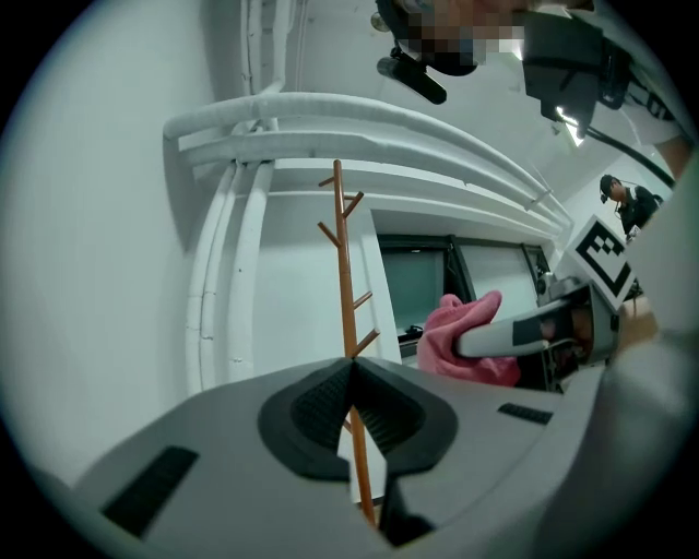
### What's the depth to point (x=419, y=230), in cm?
The camera is 119.9cm from point (x=419, y=230).

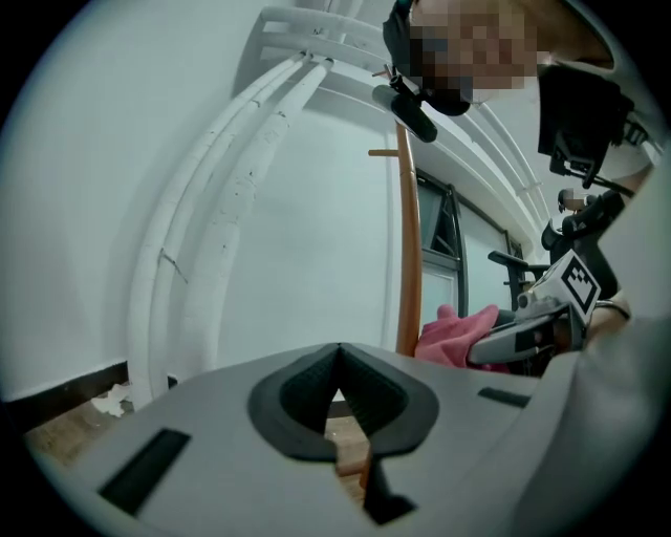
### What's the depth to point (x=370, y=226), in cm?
The camera is 65.7cm from point (x=370, y=226).

